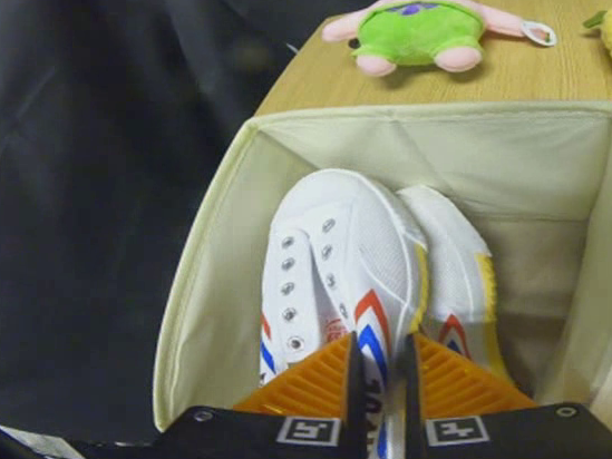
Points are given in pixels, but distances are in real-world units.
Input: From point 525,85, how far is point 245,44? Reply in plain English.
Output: Straight-line distance, point 525,85 to point 245,44: 88.2 cm.
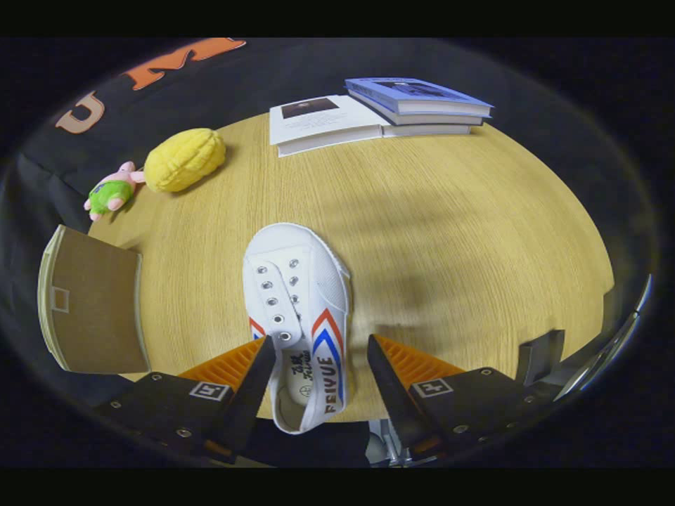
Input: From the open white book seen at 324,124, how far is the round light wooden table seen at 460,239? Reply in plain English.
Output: Straight-line distance, the open white book seen at 324,124 to the round light wooden table seen at 460,239: 25.6 cm.
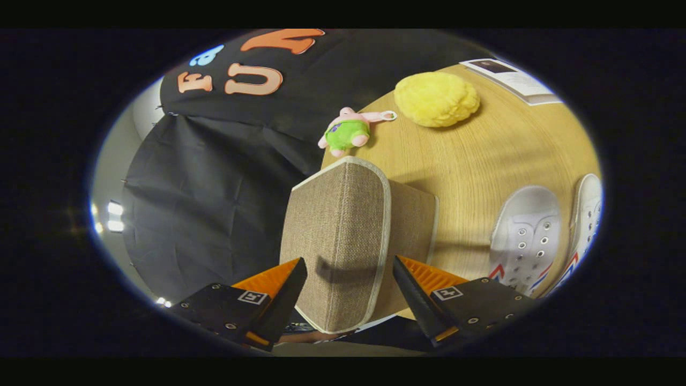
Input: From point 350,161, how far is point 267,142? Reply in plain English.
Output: Straight-line distance, point 350,161 to point 267,142: 105.2 cm.
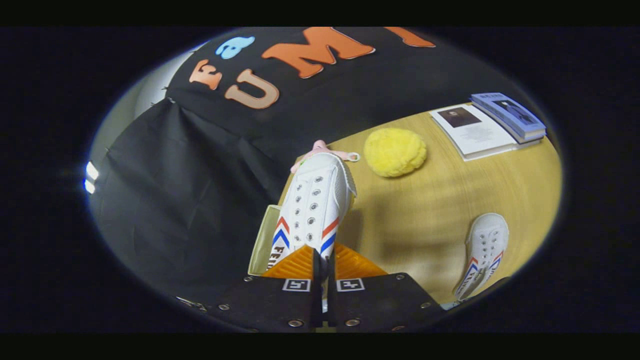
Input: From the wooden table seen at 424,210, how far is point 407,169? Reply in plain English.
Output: Straight-line distance, the wooden table seen at 424,210 to point 407,169: 10.7 cm.
